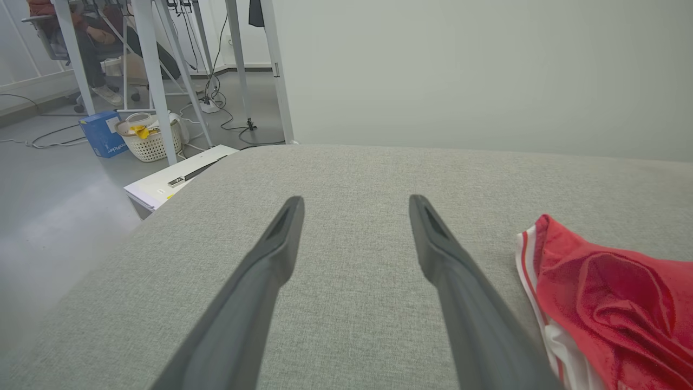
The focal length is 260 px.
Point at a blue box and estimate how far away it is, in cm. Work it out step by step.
Location: (106, 142)
Edges: (97, 113), (112, 155)
Apparent span = sqrt((112 - 97)^2 + (155 - 113)^2) = 45 px
Physical span: about 21.2 cm
Distance from the camera = focal length * physical span / apparent span = 260 * 21.2 / 45 = 122.5 cm
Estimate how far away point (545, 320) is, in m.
0.171
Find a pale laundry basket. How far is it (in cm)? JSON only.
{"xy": [148, 149], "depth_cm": 120.5}
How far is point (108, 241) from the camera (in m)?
0.878
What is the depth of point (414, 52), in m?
0.482
